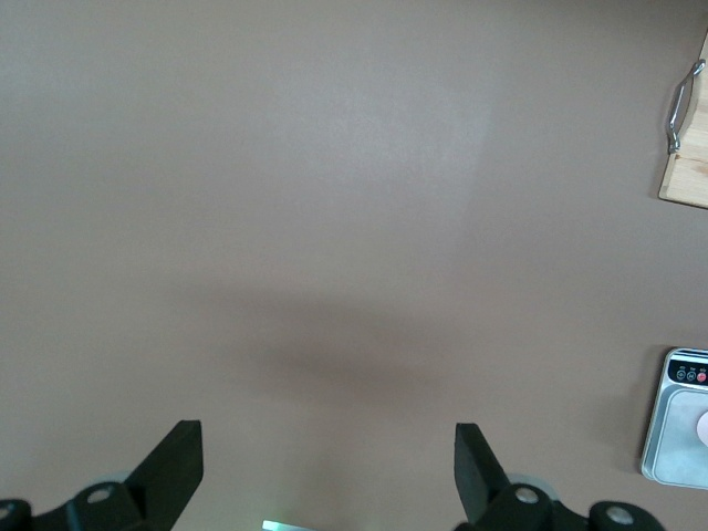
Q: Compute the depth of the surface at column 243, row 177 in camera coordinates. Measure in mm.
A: Roughly 584 mm.
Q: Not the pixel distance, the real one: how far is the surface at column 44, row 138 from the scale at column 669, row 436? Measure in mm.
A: About 959 mm apart.
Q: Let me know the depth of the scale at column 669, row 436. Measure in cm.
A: Roughly 59.6 cm from the viewpoint.
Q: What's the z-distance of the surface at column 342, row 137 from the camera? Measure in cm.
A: Its depth is about 57.4 cm.
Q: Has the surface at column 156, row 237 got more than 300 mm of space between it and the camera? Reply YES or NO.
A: YES
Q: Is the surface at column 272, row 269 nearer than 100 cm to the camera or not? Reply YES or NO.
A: YES
